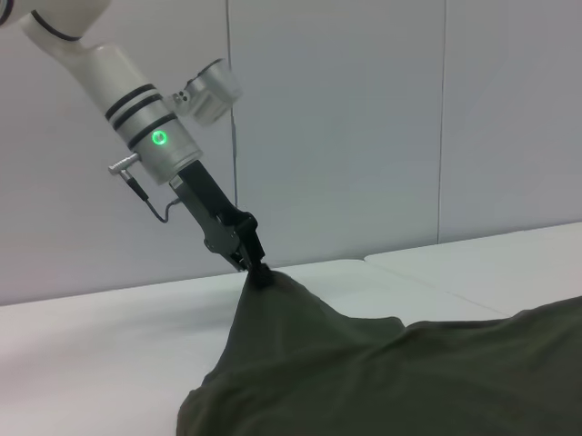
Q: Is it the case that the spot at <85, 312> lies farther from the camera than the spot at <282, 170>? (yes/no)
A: No.
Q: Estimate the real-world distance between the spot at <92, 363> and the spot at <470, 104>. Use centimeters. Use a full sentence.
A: The distance separating the spot at <92, 363> and the spot at <470, 104> is roughly 78.0 centimetres.
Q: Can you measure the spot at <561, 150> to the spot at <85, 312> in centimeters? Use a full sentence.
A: A straight line from the spot at <561, 150> to the spot at <85, 312> would be 94.2 centimetres long.
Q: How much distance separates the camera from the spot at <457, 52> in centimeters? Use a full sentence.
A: The distance between the lens and the spot at <457, 52> is 97.8 centimetres.
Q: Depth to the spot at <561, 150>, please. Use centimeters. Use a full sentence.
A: Seen from the camera, the spot at <561, 150> lies at a depth of 112.2 centimetres.
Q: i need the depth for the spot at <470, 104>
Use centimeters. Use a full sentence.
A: The camera sees the spot at <470, 104> at a depth of 101.1 centimetres.
